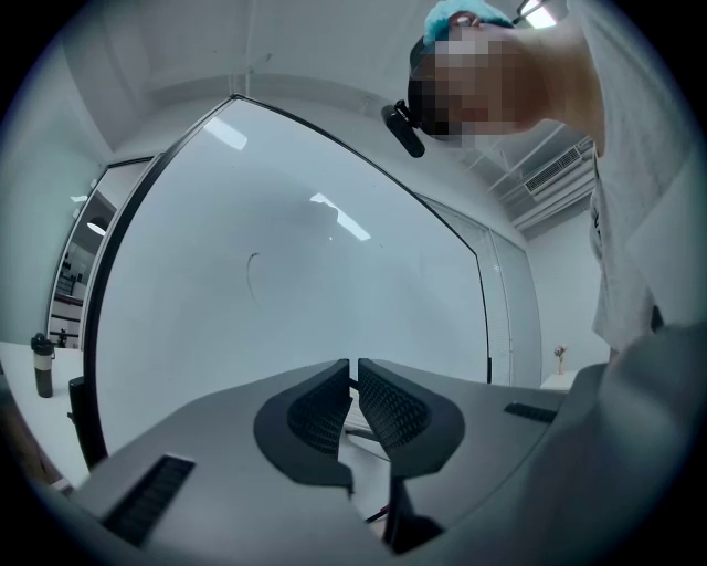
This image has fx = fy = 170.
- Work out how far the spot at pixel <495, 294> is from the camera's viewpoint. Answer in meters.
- 1.219m
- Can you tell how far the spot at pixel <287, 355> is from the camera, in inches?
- 7.6in
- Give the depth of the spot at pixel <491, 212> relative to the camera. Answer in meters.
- 1.628m
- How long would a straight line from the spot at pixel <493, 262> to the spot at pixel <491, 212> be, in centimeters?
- 79.2cm
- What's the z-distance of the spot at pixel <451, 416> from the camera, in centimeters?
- 4.3cm
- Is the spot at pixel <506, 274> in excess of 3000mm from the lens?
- no
